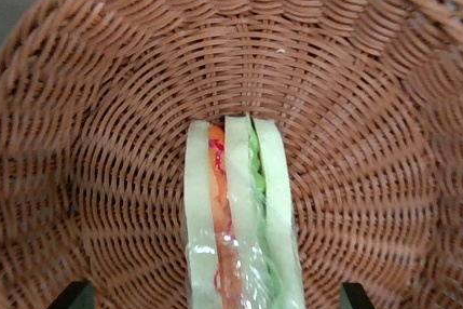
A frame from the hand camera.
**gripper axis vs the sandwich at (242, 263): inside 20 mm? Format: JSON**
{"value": true}

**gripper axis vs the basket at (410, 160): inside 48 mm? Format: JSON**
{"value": false}

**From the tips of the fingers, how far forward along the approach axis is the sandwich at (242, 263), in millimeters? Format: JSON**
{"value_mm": 20}

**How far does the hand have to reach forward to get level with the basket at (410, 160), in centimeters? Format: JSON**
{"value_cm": 7.7}

